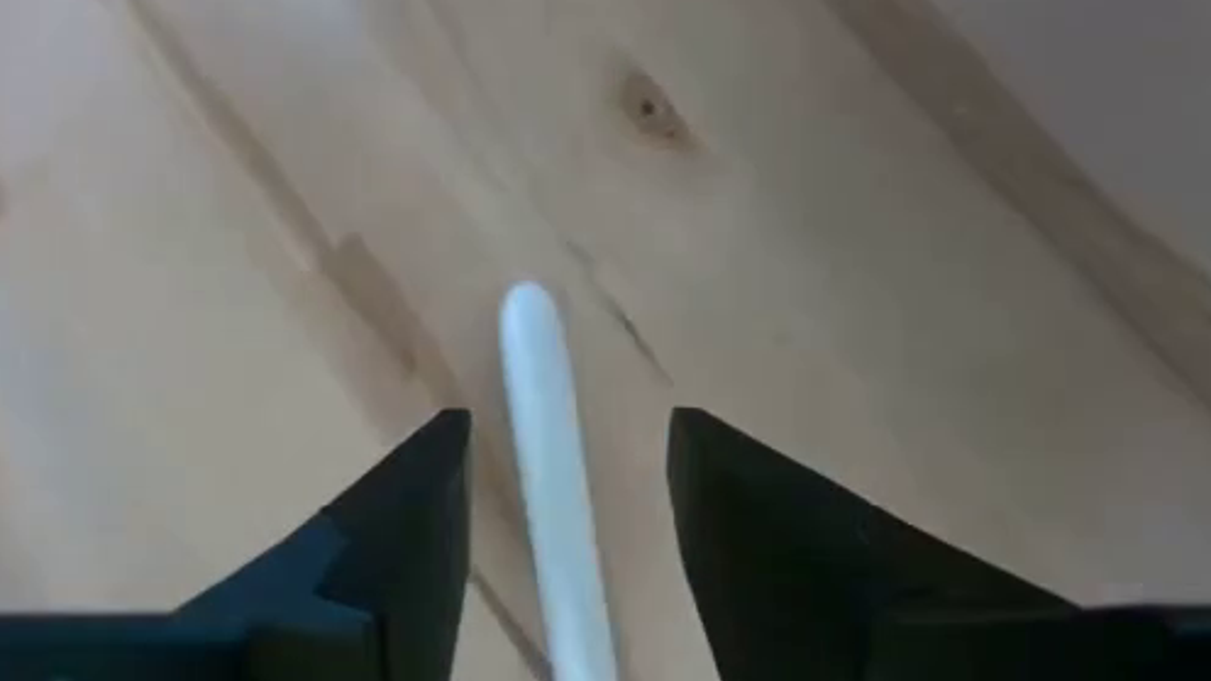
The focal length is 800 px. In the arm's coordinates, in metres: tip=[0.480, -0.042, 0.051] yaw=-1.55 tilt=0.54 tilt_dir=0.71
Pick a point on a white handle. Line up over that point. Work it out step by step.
White handle: at (548, 443)
Going straight down, the gripper lands at: (659, 425)
Gap right in the image ≈ -0.020 m
Gap up in the image ≈ -0.004 m
Image right, in the arm's axes = (cos(yaw), sin(yaw)) = (cos(-1.55), sin(-1.55)) = (0.021, -1.000)
Image up, in the arm's axes = (-sin(yaw), cos(yaw)) = (1.000, 0.021)
Move = gap right · image right + gap up · image up = -0.020 · (0.021, -1.000) + (-0.004) · (1.000, 0.021) = (-0.004, 0.020) m
Goal = tip + move = (0.480, -0.042) + (-0.004, 0.020) = (0.476, -0.022) m
Length of the move = √((-0.004)² + 0.020²) = 0.02040 m
Lined up before the move (within 0.02 m)? 0.02040 ≥ 0.02, so no
